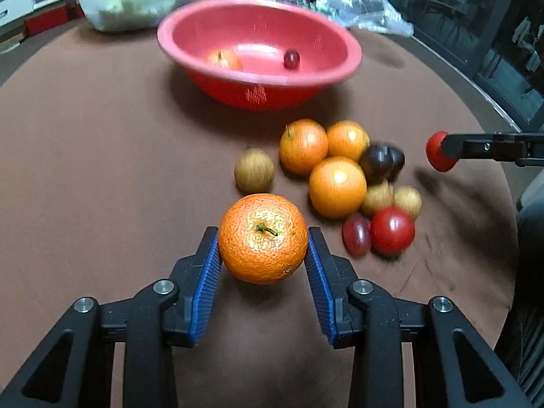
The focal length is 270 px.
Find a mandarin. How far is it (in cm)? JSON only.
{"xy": [262, 239], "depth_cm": 10.2}
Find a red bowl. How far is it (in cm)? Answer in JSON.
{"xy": [315, 80], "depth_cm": 18.8}
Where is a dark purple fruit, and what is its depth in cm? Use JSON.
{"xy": [381, 160], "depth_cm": 16.8}
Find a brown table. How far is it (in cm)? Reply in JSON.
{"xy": [95, 157], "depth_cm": 18.9}
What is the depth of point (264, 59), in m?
0.30
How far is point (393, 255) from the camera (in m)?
0.17
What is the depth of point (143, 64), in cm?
27.9
